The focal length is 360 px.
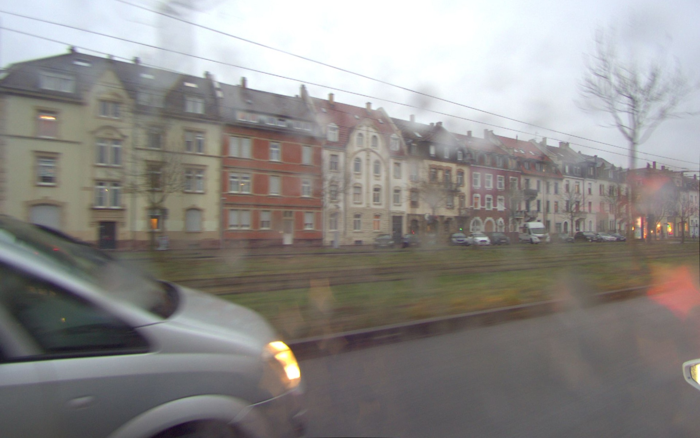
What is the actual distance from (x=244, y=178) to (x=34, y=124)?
1661cm

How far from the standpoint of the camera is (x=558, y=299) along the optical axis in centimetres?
696

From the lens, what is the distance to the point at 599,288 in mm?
7970

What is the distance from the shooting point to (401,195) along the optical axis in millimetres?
46766

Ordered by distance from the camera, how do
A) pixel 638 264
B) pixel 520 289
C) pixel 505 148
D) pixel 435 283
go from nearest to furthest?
pixel 520 289 → pixel 435 283 → pixel 638 264 → pixel 505 148

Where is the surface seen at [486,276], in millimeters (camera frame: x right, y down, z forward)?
(3633, 1435, 9762)

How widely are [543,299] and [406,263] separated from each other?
770cm

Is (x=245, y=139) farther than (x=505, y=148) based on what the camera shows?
No

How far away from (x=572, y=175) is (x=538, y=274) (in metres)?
69.1

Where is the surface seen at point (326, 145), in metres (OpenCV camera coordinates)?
(-3.03, -8.38, 41.18)

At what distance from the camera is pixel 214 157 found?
35057 mm

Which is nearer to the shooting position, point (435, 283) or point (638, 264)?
point (435, 283)

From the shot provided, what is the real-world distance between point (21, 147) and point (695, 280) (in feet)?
129

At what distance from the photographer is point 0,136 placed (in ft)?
89.2

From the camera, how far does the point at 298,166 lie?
1556 inches

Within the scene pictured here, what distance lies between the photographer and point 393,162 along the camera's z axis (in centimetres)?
4649

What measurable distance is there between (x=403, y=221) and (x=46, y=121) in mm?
36797

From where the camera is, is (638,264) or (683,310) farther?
(638,264)

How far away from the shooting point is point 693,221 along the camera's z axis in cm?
766

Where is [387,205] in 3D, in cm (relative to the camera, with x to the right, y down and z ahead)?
(439, -199, 4534)

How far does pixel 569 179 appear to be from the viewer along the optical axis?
6736cm

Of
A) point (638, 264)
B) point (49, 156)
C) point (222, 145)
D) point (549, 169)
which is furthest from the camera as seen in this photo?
point (222, 145)

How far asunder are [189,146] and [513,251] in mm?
33738
